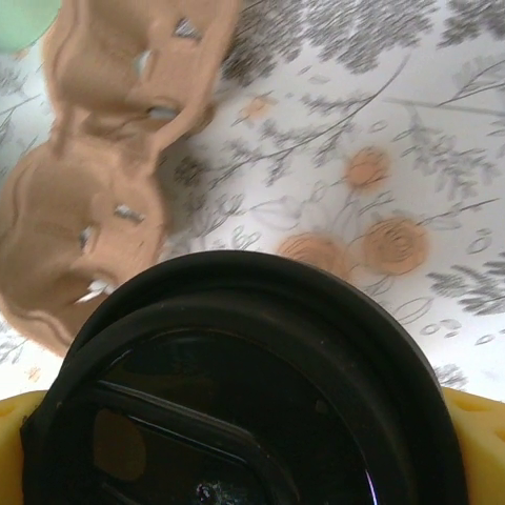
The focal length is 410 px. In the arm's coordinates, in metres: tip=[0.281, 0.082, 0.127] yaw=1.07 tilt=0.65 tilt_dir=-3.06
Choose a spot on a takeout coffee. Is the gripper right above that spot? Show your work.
Takeout coffee: pixel (247, 400)
Going straight down, the gripper lands at: (234, 408)
Gap right in the image: about 0.010 m
Gap up in the image: about 0.008 m
Image right, in the arm's axes = (cos(yaw), sin(yaw)) = (cos(1.07), sin(1.07)) = (0.480, 0.877)
Image up, in the arm's axes = (-sin(yaw), cos(yaw)) = (-0.877, 0.480)
Move = gap right * image right + gap up * image up = 0.010 * (0.480, 0.877) + 0.008 * (-0.877, 0.480) = (-0.002, 0.013) m
Goal = tip + move = (0.281, 0.082) + (-0.002, 0.013) = (0.279, 0.095) m
Length of the move = sqrt((-0.002)^2 + 0.013^2) = 0.013 m
Lined up (within 0.02 m)? 0.013 < 0.02, so yes
